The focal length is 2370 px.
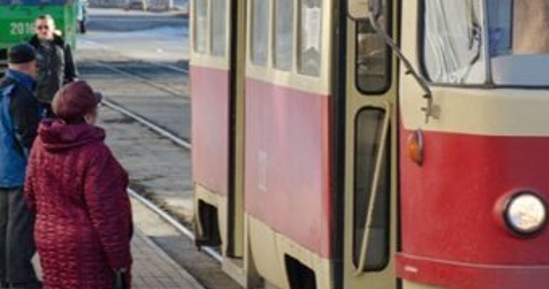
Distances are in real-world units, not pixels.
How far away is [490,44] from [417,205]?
844 mm

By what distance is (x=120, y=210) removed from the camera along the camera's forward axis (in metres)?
10.6

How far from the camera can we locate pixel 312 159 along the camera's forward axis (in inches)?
463

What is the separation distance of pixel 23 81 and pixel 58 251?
296 cm

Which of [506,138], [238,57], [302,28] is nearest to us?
[506,138]

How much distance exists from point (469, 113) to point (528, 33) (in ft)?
1.41

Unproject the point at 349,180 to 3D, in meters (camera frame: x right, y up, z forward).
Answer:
(0.36, -0.17, 11.37)

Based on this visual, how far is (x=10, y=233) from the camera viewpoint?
13557 millimetres

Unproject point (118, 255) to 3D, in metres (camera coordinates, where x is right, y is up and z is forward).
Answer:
(-0.69, -0.49, 10.54)

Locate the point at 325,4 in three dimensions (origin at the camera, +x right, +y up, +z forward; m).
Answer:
(0.25, 0.68, 11.51)

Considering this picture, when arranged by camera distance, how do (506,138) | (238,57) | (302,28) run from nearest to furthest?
(506,138)
(302,28)
(238,57)

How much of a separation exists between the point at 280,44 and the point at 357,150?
1.50 metres

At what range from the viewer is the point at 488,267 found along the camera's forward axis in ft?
33.0

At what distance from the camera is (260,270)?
13.8m

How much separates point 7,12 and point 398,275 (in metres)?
36.3

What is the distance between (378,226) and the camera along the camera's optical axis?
11426 mm

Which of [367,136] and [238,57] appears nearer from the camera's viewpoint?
[367,136]

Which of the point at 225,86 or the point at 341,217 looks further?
the point at 225,86

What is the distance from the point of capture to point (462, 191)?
10.2 metres

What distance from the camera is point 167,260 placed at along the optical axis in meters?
17.1

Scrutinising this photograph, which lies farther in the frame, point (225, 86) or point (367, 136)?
point (225, 86)

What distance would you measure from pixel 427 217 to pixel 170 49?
178 ft

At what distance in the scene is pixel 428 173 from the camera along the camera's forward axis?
34.2 ft
